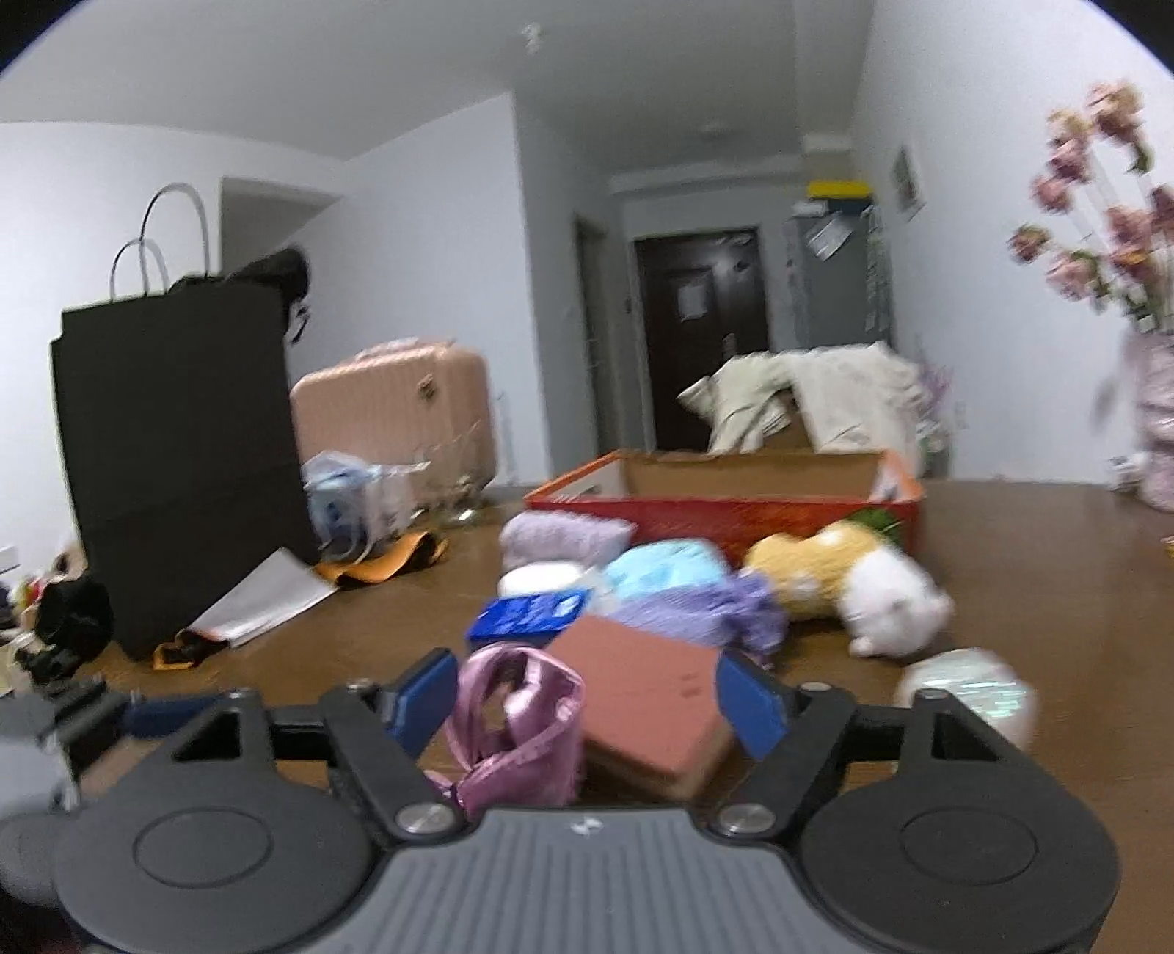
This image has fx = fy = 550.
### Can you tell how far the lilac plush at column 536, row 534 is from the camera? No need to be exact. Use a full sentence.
The lilac plush at column 536, row 534 lies at roughly 42 cm from the camera.

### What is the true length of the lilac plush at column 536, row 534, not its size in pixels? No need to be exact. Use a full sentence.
Physically, the lilac plush at column 536, row 534 is about 11 cm in length.

